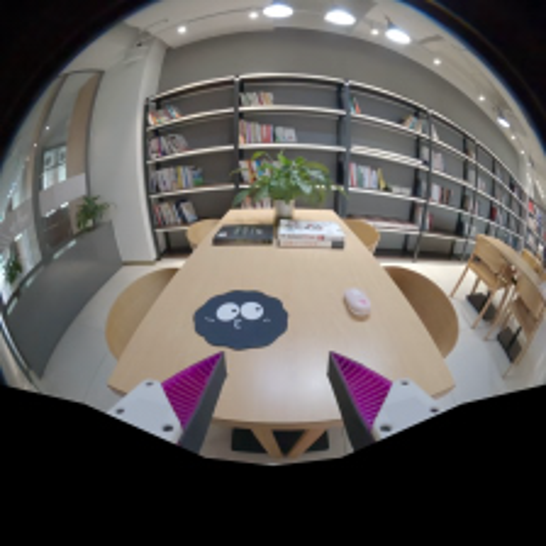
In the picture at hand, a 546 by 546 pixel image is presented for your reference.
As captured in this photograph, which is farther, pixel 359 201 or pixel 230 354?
pixel 359 201

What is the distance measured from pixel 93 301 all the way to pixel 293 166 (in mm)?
2423

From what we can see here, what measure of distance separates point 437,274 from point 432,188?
1120 mm

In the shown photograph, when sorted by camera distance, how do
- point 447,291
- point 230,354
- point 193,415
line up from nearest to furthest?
point 193,415 < point 230,354 < point 447,291

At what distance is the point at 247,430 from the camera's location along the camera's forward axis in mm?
830

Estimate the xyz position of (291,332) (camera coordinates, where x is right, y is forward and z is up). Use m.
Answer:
(0.038, 0.445, -0.129)

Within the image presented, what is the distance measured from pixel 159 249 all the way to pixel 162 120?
1.68 meters

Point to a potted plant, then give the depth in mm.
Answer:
(288, 179), 890 mm

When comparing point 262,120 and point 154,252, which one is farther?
point 154,252

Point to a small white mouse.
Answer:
[357, 303]

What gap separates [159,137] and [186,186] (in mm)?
737

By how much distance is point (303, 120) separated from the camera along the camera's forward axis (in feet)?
6.31

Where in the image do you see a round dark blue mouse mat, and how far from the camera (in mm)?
[235, 313], 499 mm

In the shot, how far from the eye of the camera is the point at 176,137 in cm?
185.5

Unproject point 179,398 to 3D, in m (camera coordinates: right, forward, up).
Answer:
(-0.049, 0.089, -0.066)

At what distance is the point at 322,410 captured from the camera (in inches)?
11.21

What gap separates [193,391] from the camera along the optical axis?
10.0 cm

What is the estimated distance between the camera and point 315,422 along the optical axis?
0.888 ft

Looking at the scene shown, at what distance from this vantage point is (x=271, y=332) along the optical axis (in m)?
0.44

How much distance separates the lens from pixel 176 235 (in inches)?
106.23

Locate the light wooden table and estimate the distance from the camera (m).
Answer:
(281, 342), 0.420 m
